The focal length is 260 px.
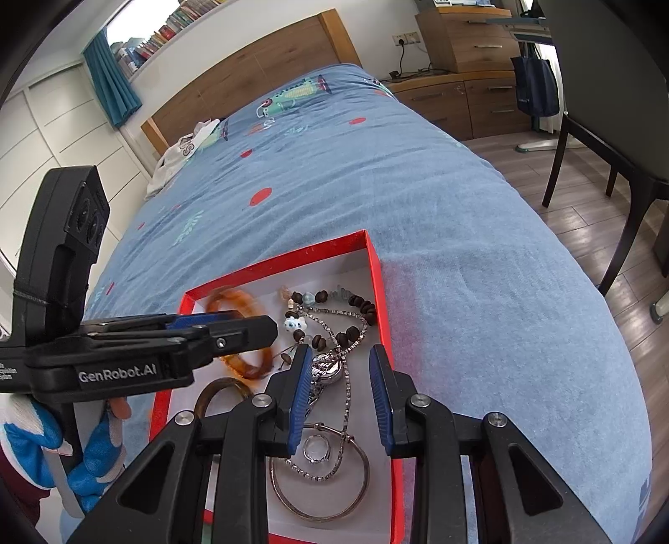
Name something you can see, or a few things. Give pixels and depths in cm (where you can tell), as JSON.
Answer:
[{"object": "dark brown bangle", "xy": [218, 386]}, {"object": "silver watch", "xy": [328, 368], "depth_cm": 16.6}, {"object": "amber bangle", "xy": [233, 299]}, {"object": "thin silver hoop", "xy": [365, 482]}, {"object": "ring", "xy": [317, 447]}, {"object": "red box", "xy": [376, 267]}]

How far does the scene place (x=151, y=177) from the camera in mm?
1624

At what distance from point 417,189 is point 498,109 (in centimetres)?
146.9

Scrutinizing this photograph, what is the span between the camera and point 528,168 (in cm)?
90.6

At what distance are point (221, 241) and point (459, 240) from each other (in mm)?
318

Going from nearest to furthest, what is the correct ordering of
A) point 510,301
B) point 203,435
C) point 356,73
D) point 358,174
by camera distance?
point 203,435
point 510,301
point 358,174
point 356,73

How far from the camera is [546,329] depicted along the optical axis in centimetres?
12.7

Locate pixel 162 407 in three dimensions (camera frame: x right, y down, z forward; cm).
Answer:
(-16.5, 11.2, 17.6)

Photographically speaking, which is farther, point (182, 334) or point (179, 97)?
point (179, 97)

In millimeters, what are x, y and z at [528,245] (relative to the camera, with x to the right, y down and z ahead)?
(157, -34, 172)

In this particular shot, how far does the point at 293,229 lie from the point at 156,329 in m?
0.189

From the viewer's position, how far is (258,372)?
184mm

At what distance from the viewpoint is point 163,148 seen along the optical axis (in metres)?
1.410

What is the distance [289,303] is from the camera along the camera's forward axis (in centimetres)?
20.9

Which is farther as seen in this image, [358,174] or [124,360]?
[358,174]

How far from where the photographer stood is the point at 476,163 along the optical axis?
279 millimetres

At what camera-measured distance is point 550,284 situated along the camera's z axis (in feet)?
0.472

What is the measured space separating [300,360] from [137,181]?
2.288 m
